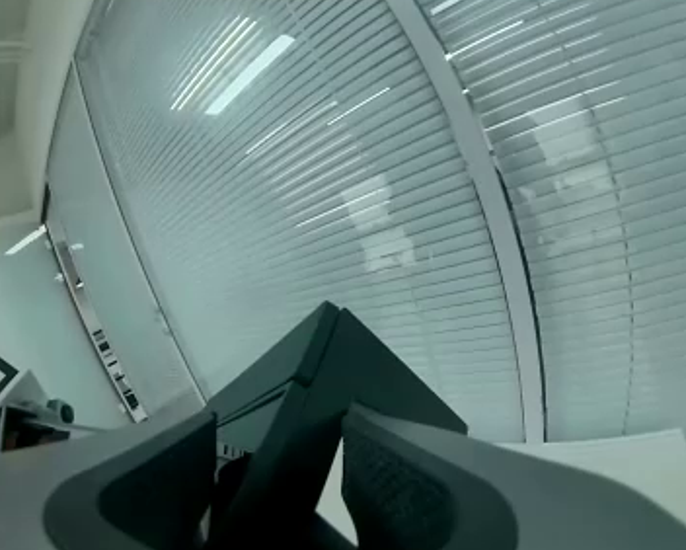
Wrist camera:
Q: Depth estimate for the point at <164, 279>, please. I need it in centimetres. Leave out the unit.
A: 92.7
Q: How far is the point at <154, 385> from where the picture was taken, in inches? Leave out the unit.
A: 52.6
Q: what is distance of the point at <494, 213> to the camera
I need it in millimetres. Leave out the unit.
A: 402
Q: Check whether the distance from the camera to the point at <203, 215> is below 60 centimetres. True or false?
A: False.
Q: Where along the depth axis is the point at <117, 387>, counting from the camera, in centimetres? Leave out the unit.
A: 232.2
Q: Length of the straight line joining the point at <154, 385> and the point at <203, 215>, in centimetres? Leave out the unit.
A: 117.5
